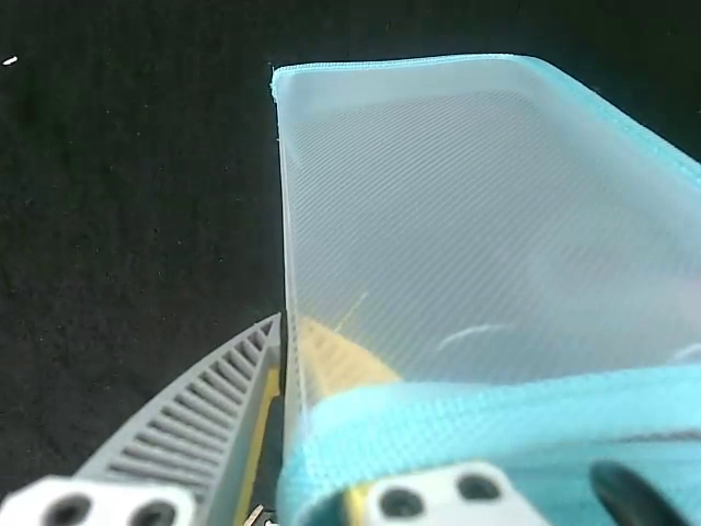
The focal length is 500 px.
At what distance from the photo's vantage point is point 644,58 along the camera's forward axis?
0.741 ft

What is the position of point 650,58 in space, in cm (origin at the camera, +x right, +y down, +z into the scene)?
(14.1, -9.0, 22.6)

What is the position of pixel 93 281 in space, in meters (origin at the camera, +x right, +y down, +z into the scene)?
(-0.122, 0.012, 0.250)

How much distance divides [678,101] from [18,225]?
1.045ft

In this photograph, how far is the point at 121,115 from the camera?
232 mm

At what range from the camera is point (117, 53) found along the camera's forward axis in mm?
225

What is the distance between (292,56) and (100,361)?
0.181 metres

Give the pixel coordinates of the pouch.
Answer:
(471, 219)

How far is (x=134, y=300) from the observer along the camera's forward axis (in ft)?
0.825

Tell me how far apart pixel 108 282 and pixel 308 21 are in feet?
0.515

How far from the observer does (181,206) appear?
241 millimetres

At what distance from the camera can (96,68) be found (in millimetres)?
227

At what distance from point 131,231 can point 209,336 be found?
6.5cm

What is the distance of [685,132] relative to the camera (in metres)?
0.233

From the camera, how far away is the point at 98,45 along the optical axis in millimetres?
225
